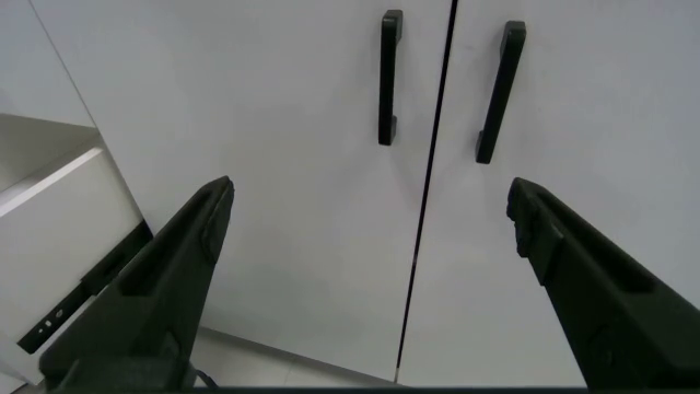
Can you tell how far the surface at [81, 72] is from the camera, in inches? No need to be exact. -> Approx. 15 inches.
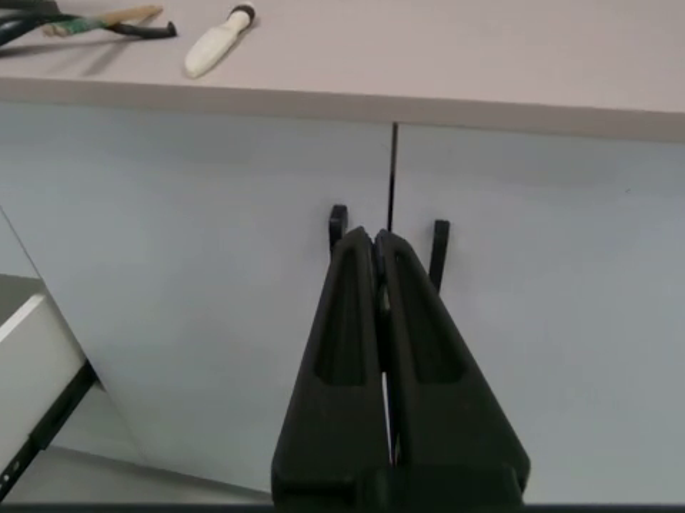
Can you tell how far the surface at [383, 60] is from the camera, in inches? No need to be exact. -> Approx. 14 inches.
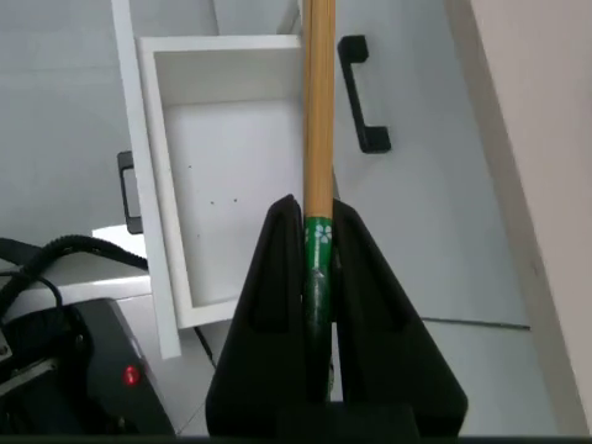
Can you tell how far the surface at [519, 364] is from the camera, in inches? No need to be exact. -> Approx. 9 inches.
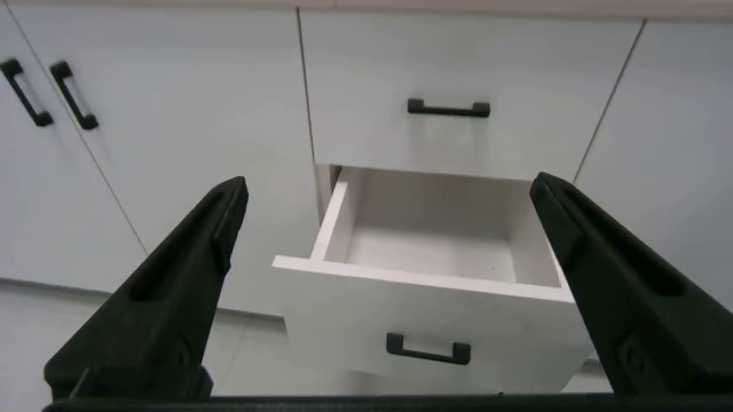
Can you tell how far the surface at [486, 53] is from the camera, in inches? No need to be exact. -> Approx. 17 inches.
